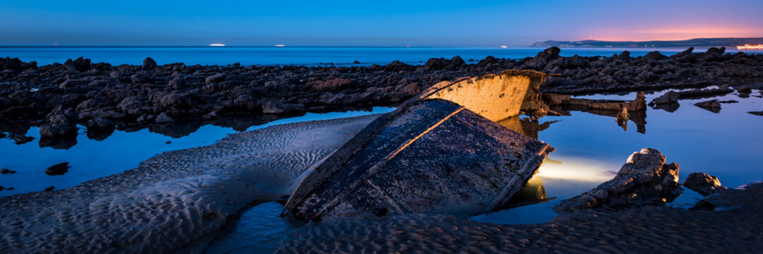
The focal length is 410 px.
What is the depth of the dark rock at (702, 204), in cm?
453.9
